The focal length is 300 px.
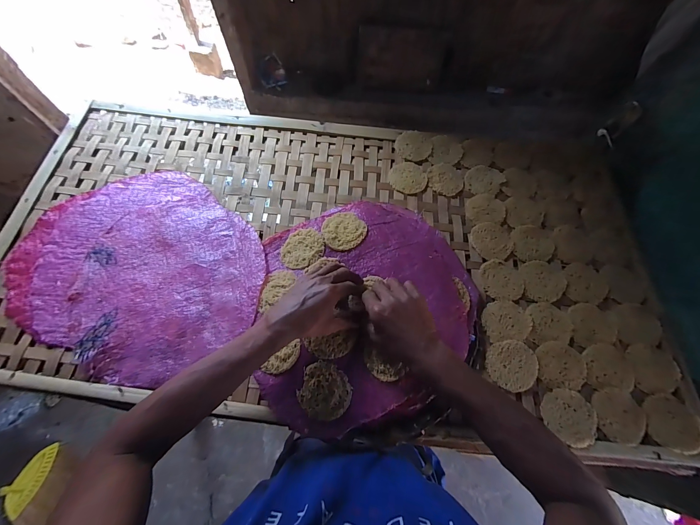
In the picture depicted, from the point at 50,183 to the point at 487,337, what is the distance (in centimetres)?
87.5

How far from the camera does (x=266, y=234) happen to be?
57.7 centimetres

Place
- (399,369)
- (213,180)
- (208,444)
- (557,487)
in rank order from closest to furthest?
(557,487)
(399,369)
(213,180)
(208,444)

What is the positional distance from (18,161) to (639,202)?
1.79 meters

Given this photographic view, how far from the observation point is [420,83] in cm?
87.5

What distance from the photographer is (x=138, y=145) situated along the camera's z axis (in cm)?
65.7

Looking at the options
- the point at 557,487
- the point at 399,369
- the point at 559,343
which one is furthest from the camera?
the point at 559,343

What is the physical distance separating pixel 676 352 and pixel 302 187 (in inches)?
28.20

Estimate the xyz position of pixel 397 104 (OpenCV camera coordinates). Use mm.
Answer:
(144, -478, 913)

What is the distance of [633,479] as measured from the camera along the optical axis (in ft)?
2.43

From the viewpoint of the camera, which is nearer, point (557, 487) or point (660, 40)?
point (557, 487)

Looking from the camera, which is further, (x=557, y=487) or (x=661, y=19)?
(x=661, y=19)

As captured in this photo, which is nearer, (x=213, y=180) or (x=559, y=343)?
(x=559, y=343)

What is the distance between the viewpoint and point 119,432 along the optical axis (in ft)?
1.02

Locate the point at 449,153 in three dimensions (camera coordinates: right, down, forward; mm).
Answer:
(219, -239, 662)

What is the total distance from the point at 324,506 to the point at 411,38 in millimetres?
985

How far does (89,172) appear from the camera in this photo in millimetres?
618

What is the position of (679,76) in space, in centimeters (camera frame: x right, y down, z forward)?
(57.9, -32.7, 53.0)

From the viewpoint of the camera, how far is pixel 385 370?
0.44 m

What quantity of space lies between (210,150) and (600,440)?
34.19 inches

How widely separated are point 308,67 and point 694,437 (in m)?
1.12

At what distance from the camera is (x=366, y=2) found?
28.89 inches

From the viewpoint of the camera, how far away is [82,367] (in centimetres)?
45.5
